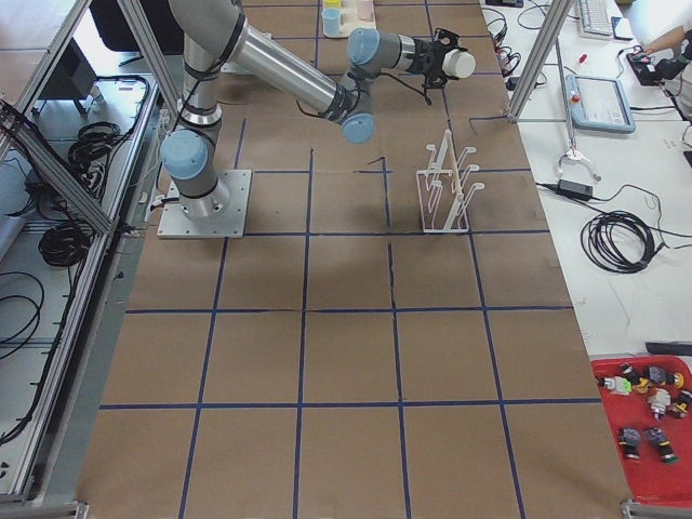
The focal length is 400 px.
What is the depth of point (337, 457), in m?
0.889
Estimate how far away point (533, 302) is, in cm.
106.3
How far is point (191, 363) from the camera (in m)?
0.996
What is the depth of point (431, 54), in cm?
91.6
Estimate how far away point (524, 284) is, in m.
1.089
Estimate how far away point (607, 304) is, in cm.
114.3
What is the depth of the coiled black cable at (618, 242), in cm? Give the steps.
Edge pixels: (594, 216), (641, 268)
Physical size ≈ 20.5 cm
Size in the image = √((641 − 594)² + (268 − 216)²) = 70 px
Distance = focal length × physical size / size in the image = 400 × 20.5 / 70 = 117.1 cm
